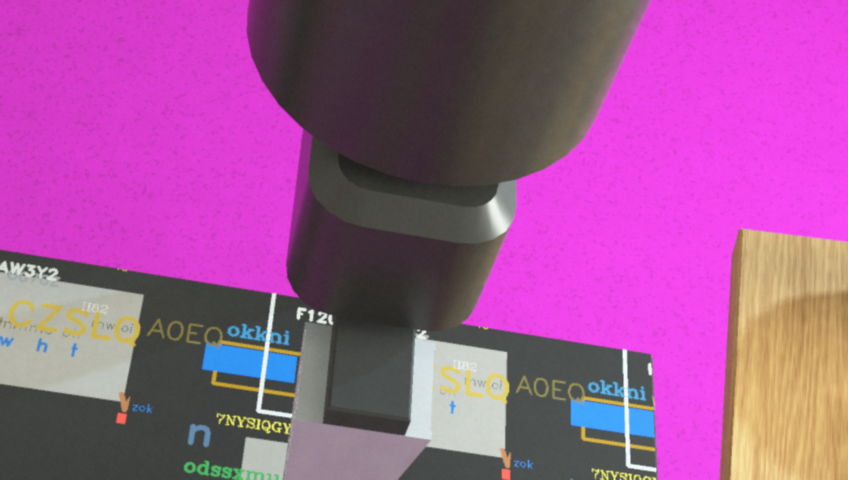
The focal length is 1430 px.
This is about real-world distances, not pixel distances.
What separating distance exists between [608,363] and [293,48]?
0.563 feet

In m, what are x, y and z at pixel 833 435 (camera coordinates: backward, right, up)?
(-0.716, 0.205, -0.098)

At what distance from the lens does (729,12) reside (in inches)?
74.21

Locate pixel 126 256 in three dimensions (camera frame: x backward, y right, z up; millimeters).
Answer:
(-1678, -349, -19)

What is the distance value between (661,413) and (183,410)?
1.260m

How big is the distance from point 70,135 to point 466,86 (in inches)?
64.34

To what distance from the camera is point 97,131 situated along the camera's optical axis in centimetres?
178.7

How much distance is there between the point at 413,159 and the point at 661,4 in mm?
1722

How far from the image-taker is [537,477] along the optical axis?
348mm

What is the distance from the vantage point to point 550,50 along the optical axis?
0.698ft

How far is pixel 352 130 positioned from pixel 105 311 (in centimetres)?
14.1

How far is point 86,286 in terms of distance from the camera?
0.350m

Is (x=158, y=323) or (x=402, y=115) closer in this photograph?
(x=402, y=115)

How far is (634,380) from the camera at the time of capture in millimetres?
370

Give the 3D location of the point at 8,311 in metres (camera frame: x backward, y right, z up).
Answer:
(-0.342, -0.099, -0.017)

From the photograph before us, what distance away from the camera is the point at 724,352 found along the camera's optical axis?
1590mm

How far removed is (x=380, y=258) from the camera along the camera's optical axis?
0.241 m

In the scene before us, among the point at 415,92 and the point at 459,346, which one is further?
the point at 459,346

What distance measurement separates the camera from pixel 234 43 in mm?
1868

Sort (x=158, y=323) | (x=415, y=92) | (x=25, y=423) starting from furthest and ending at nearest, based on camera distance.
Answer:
(x=158, y=323) > (x=25, y=423) > (x=415, y=92)

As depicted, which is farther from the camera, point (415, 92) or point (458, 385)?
point (458, 385)

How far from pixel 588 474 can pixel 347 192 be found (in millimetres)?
144

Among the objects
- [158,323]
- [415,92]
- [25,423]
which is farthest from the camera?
[158,323]
